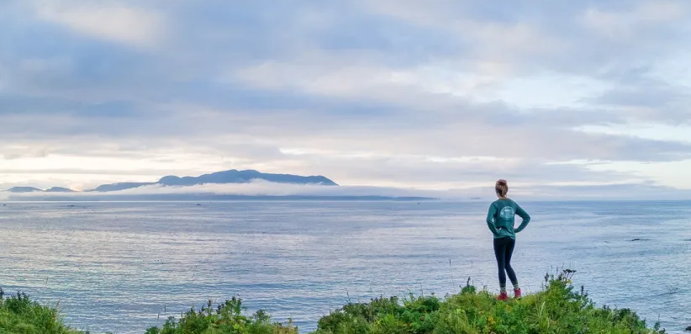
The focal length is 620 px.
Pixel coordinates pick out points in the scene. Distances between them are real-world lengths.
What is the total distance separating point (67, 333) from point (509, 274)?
8818 millimetres

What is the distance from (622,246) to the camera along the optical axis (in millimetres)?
70685

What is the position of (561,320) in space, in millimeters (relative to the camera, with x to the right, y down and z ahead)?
(3503, 2491, 9782)

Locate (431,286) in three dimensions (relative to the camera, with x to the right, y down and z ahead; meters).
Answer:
(5.63, 7.80, 39.80)

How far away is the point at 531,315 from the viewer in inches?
402

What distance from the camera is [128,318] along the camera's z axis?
105 feet

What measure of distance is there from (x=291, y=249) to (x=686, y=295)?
137 feet

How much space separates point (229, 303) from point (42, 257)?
5998cm

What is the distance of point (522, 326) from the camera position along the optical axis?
9406mm

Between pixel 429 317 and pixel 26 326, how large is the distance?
274 inches

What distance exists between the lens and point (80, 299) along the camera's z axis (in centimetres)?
3829

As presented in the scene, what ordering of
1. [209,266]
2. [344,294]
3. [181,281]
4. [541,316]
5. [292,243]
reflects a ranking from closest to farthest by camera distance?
1. [541,316]
2. [344,294]
3. [181,281]
4. [209,266]
5. [292,243]

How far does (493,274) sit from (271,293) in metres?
17.1

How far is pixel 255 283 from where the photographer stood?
43.3 meters

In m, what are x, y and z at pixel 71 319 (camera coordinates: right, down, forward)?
(-13.79, 7.69, 31.46)

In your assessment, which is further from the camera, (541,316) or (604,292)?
(604,292)

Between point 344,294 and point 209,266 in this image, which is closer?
point 344,294

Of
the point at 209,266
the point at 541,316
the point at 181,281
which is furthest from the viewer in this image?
the point at 209,266

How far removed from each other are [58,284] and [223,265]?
13.8 m

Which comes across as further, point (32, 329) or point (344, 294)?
point (344, 294)

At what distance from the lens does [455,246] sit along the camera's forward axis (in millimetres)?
72156

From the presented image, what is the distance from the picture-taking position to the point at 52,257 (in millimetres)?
62535

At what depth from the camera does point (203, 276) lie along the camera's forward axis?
4748cm
